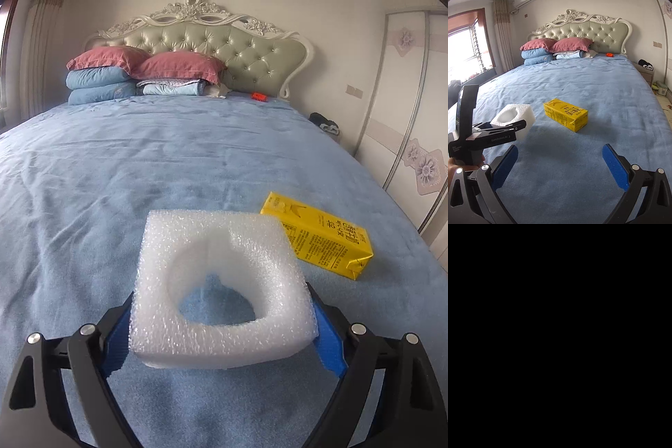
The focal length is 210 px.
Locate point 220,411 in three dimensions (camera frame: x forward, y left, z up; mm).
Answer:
(93, 2, -116)

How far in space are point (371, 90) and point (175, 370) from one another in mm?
2471

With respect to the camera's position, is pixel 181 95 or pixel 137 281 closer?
pixel 137 281

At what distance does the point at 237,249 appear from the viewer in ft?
0.372

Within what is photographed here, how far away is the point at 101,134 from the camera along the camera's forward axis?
1.518ft

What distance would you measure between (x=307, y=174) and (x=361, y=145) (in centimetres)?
199.0

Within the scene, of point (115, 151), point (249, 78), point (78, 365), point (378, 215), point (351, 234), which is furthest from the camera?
point (249, 78)

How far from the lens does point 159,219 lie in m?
0.116

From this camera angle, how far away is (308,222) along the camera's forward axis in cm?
18.7

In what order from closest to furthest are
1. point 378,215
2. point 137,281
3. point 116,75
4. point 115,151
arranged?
point 137,281 < point 378,215 < point 115,151 < point 116,75

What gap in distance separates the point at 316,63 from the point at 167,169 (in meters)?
1.967

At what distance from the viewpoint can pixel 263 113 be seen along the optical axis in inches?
35.56

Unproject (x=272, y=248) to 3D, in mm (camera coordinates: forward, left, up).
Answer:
(115, -27, -13)

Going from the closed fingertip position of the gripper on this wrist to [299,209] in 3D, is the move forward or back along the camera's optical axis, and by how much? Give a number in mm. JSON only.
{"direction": "forward", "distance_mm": 74}

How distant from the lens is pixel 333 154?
21.57 inches

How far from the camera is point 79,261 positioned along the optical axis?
6.60 inches

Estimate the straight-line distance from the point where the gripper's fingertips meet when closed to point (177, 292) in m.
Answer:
0.043

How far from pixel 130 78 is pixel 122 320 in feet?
5.207

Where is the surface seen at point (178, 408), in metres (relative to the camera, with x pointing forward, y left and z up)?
(0.092, 0.028, -0.114)

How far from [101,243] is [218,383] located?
0.554ft

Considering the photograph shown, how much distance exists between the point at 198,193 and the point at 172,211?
6.35 inches

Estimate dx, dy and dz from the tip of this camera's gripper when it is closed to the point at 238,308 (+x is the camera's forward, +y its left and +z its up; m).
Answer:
(0.026, -0.012, -0.027)

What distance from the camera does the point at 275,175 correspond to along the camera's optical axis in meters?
0.358

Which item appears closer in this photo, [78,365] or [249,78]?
[78,365]

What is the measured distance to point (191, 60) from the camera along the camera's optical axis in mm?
1084

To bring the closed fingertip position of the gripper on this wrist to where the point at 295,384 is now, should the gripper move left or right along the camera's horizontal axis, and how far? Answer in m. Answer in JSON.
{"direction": "right", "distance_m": 0.050}

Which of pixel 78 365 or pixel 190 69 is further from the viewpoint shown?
pixel 190 69
